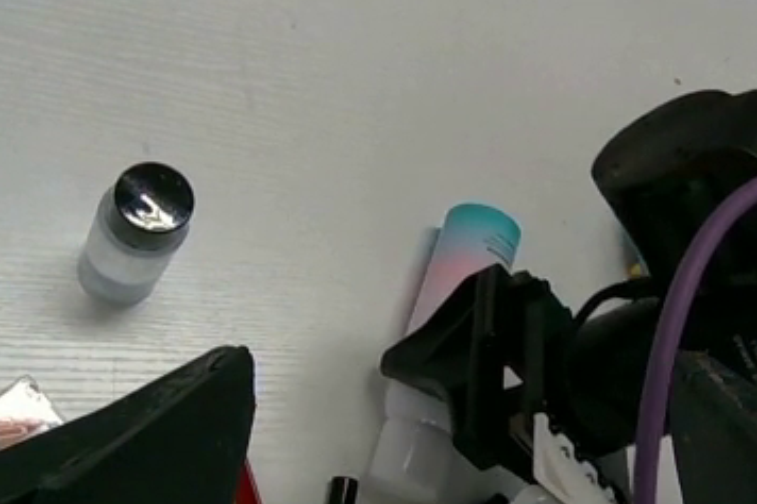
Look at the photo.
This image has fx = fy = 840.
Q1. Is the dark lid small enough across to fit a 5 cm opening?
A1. yes

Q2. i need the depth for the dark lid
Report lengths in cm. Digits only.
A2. 31.5

